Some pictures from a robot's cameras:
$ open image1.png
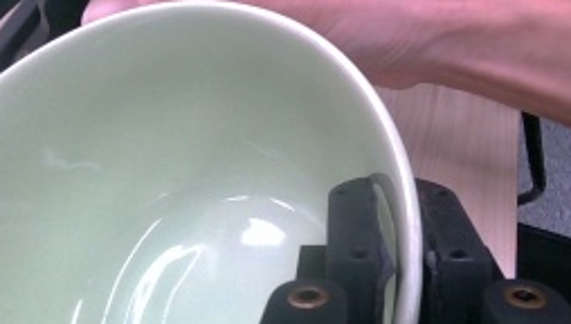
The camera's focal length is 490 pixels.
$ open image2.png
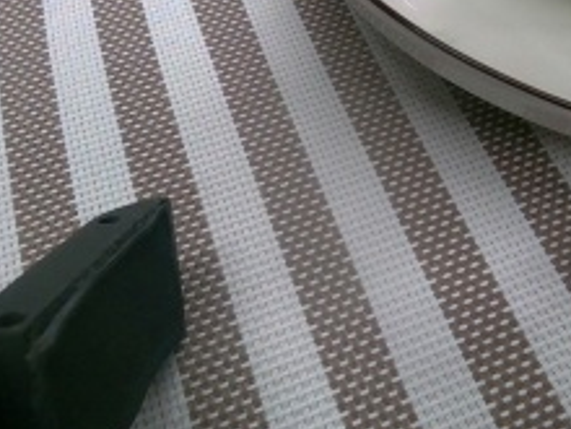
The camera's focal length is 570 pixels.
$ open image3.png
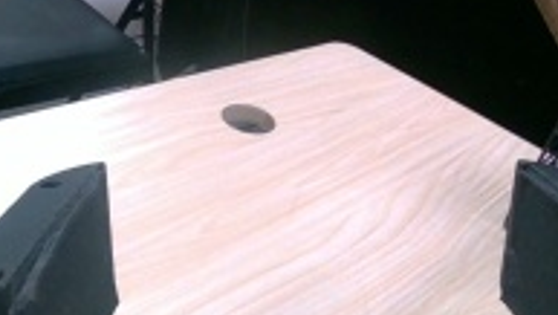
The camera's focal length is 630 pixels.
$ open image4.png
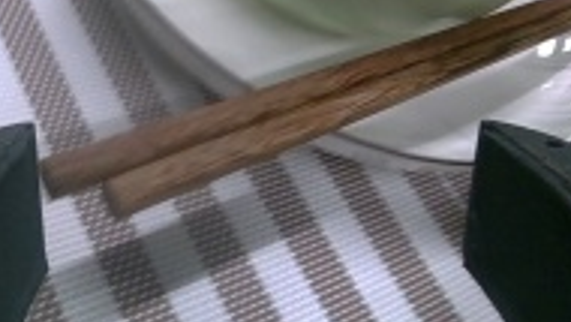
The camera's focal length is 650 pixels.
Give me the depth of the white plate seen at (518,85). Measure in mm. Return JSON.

{"value_mm": 214}

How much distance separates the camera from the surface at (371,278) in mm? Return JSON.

{"value_mm": 171}

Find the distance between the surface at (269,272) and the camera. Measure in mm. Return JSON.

{"value_mm": 160}

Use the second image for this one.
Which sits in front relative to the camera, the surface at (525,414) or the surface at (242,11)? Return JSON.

{"value": "surface at (525,414)"}

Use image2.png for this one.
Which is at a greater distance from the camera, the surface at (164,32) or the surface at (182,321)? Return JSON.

{"value": "surface at (164,32)"}

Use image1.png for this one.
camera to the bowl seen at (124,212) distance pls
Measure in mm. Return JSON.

{"value_mm": 167}

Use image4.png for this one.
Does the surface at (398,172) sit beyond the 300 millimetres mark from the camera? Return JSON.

{"value": false}

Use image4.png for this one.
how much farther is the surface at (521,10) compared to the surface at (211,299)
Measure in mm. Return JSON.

{"value_mm": 38}

